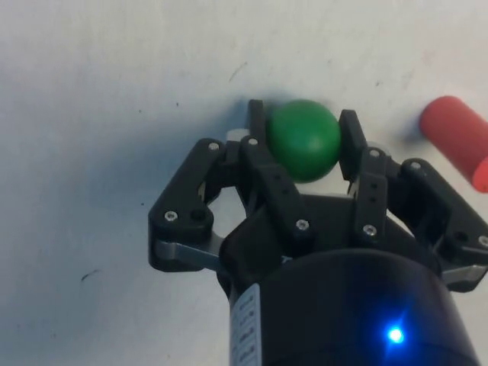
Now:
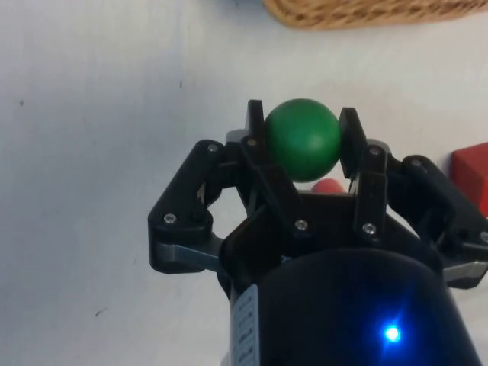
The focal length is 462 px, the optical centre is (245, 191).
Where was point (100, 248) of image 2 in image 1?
[90, 179]
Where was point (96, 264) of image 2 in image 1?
[84, 203]
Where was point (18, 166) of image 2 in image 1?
out of view
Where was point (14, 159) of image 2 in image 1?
out of view
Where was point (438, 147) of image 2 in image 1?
out of view
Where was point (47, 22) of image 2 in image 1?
out of view
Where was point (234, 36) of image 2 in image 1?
out of view
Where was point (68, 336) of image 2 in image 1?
[40, 307]
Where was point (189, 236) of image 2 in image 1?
moved
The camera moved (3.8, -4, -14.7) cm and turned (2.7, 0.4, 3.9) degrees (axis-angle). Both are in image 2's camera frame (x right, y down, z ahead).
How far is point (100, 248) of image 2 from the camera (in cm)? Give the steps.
In image 1: (90, 179)
Lens distortion: small
With the camera's turn undone = (90, 179) rotated by (-2.7, -0.4, -3.9) degrees = (87, 211)
Shift in y = 211 - 248 = -37 px
Pixels from centre = 211 - 191 = 20 px
Depth = (focal length × move down - pixels from centre × move ahead) / shift = (462 × (-4) - 20 × (-14.7)) / (-37) = (-1848 - (-294)) / (-37) = -1554 / (-37) = 42.0 cm
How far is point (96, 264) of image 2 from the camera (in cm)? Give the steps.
In image 1: (84, 203)
Lens distortion: small
With the camera's turn undone = (84, 203) rotated by (-2.7, -0.4, -3.9) degrees = (82, 236)
Shift in y = 236 - 264 = -28 px
Pixels from centre = 236 - 191 = 45 px
Depth = (focal length × move down - pixels from centre × move ahead) / shift = (462 × (-4) - 45 × (-14.7)) / (-28) = (-1848 - (-661.5)) / (-28) = -1186.5 / (-28) = 42.4 cm
